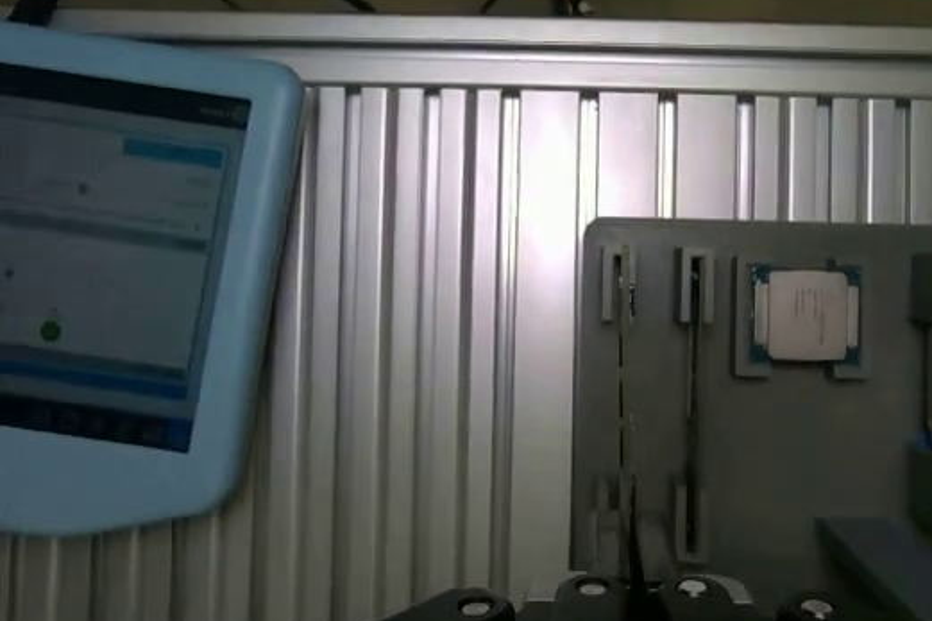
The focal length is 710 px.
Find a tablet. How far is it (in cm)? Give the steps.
Position in the image: (149, 156)
Edge pixels: (151, 45), (151, 519)
Size in pixels = 519 - 45 = 474 px
Actual size ≈ 21.7 cm
Distance from the camera = focal length · actual size / size in pixels = 710 · 21.7 / 474 = 32.5 cm
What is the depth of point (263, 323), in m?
0.327
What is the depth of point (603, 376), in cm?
34.5
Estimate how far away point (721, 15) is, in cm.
122.7
